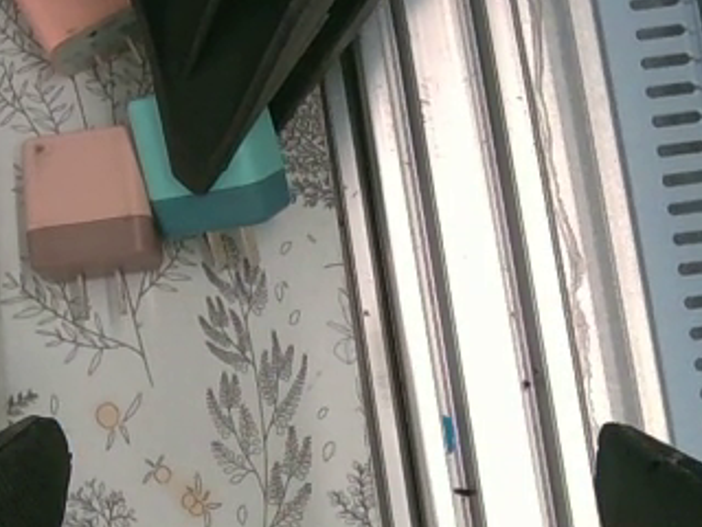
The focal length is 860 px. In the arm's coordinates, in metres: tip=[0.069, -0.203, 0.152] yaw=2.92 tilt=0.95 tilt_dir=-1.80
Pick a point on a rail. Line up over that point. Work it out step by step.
Rail: at (507, 244)
Spot straight below the gripper: (330, 421)
Error right in the picture: about 0.064 m
Error up in the picture: about 0.063 m
Picture right, in the arm's axes = (cos(yaw), sin(yaw)) = (cos(2.92), sin(2.92)) = (-0.976, 0.220)
Picture up, in the arm's axes = (-sin(yaw), cos(yaw)) = (-0.220, -0.976)
Move = error right * picture right + error up * picture up = 0.064 * (-0.976, 0.220) + 0.063 * (-0.220, -0.976) = (-0.076, -0.047) m
Goal = tip + move = (0.069, -0.203) + (-0.076, -0.047) = (-0.007, -0.250) m
Length of the move = sqrt((-0.076)^2 + (-0.047)^2) = 0.089 m
Already lined up (within 0.02 m)? 0.089 >= 0.02, so no
